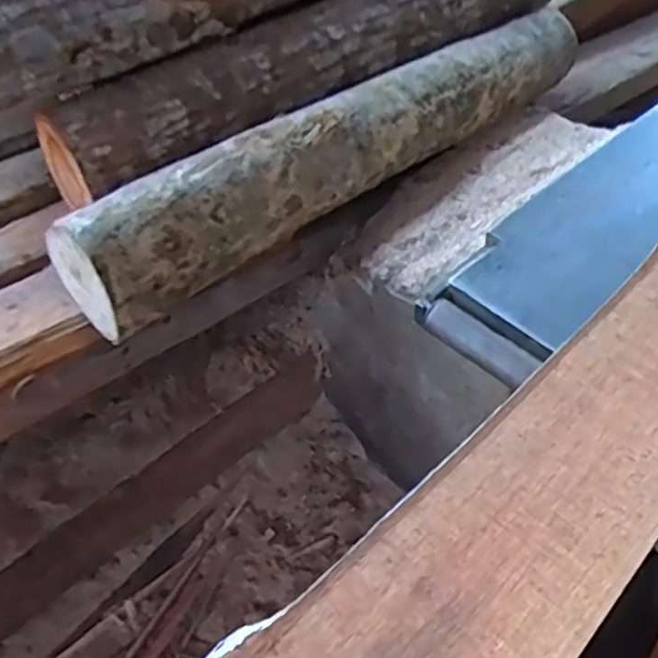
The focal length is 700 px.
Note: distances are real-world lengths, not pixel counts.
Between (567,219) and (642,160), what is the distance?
213 millimetres

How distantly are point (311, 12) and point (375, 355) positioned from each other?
59.2 cm

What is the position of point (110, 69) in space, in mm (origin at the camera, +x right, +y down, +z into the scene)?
(-305, -368, 1057)

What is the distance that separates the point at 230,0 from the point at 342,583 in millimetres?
903

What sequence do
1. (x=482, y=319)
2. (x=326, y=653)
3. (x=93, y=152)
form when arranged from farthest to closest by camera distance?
(x=93, y=152) > (x=482, y=319) > (x=326, y=653)

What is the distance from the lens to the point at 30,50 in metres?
0.958

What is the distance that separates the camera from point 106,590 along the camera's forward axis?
1362mm

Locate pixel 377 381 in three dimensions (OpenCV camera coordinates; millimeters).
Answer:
(94, 98, 1306)

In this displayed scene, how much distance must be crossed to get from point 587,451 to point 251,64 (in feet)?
2.621

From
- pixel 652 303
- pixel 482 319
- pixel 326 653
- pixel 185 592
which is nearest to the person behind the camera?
pixel 326 653

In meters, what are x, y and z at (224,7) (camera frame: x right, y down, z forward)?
(-0.153, -0.487, 1.108)

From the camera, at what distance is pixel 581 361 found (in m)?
0.708

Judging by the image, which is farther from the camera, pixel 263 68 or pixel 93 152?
pixel 263 68

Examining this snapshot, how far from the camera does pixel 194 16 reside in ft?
3.542

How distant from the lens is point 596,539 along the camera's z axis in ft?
1.893

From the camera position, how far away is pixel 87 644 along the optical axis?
1330 mm

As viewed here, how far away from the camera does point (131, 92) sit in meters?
1.066

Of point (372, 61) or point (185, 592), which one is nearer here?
point (372, 61)

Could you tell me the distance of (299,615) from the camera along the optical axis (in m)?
0.556

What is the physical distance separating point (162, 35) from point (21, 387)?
53.7 cm

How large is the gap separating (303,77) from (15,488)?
2.702 ft

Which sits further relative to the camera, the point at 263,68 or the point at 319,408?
the point at 319,408

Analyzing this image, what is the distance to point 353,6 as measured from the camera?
1.216m
